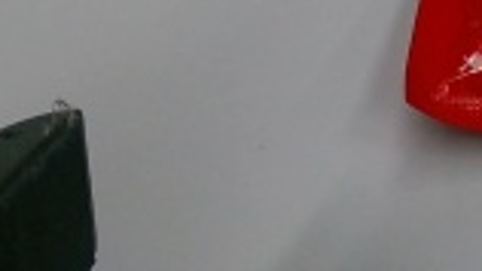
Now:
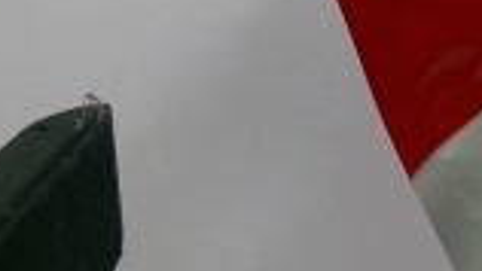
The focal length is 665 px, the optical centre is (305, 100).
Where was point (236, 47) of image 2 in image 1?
out of view
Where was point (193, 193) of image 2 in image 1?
out of view
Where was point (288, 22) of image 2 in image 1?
out of view
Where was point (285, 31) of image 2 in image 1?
out of view
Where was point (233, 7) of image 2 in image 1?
out of view
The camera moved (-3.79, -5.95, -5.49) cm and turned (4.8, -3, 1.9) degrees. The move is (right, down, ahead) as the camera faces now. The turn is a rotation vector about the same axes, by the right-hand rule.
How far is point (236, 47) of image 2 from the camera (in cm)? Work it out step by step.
In image 1: out of view, so can't triangulate
Depth by eye ≈ 32.6 cm
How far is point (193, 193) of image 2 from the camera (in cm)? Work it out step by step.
In image 1: out of view, so can't triangulate
Depth by eye ≈ 27.5 cm
